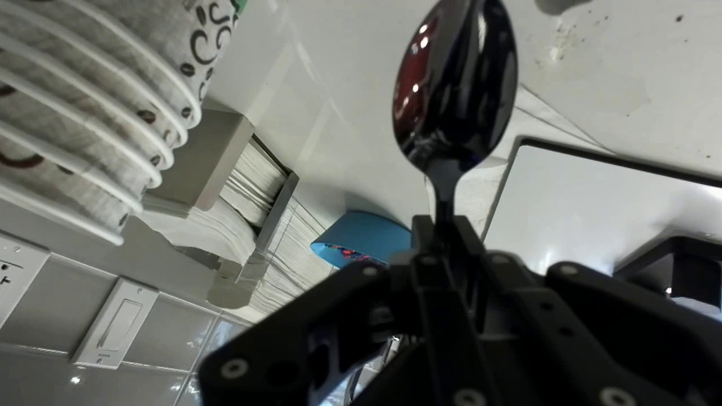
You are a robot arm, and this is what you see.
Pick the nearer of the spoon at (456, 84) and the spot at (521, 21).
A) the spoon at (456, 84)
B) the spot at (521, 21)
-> A
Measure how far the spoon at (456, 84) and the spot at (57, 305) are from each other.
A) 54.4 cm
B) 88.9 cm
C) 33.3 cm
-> A
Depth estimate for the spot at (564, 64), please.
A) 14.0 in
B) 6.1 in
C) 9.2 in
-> C
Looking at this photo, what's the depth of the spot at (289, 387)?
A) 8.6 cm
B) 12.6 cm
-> A
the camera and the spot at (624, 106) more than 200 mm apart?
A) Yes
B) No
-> A
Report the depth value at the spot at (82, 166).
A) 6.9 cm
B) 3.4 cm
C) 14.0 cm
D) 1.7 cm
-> C
